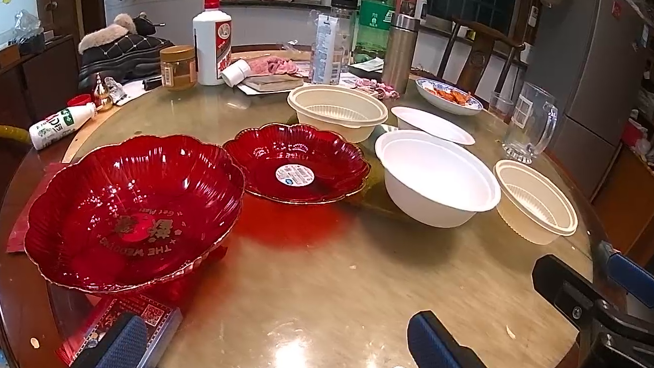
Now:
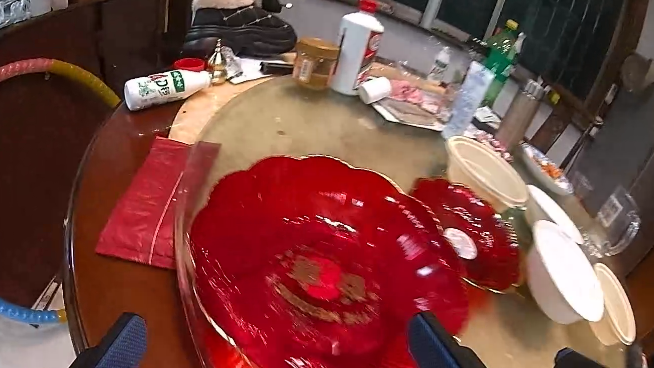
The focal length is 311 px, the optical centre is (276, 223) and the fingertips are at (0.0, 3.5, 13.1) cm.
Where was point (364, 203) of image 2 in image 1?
[170, 162]
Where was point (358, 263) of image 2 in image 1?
[169, 211]
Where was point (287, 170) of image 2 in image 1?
[106, 155]
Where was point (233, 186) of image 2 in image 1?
[64, 178]
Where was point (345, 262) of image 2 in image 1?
[157, 212]
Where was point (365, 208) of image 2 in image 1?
[171, 166]
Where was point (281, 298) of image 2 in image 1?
[105, 248]
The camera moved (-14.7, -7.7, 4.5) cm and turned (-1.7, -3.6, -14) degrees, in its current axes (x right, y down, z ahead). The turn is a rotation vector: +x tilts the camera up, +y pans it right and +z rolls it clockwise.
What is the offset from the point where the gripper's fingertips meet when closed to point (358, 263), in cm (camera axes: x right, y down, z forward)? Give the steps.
Match in image 1: (169, 211)
Lens distortion: small
Without the rotation = (169, 211) rotated by (1.7, 3.6, 14) degrees = (197, 179)
Disparity in x = 197 − 358 = -161 px
Pixels from centre = 197 − 276 = -79 px
Depth = (focal length × move right − pixels from centre × move ahead) / disparity = (311 × (-14.7) − (-79) × 4.5) / (-161) = (-4571.7 − (-355.5)) / (-161) = -4216.2 / (-161) = 26.2 cm
Right of the camera ≈ 7.1 cm
Down from the camera ≈ 3.5 cm
From the fingertips = (right, down, depth) − fingertips = (7.1, 3.5, 26.2) − (0.0, 3.5, 13.1) = (7.1, 0.0, 13.1) cm
Is that point where the fingertips would close? no
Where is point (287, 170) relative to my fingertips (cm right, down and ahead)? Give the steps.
Match in image 1: (106, 155)
Lens distortion: too large to triangulate
Depth ≈ 24.8 cm
Right of the camera = (x − centre x) × depth / focal length = (287 − 276) × 24.8 / 311 = 0.9 cm
Down from the camera = (y − centre y) × depth / focal length = (170 − 223) × 24.8 / 311 = -4.2 cm
From the fingertips = (right, down, depth) − fingertips = (0.9, -4.2, 24.8) − (0.0, 3.5, 13.1) = (0.9, -7.7, 11.7) cm
Is that point where the fingertips would close? no
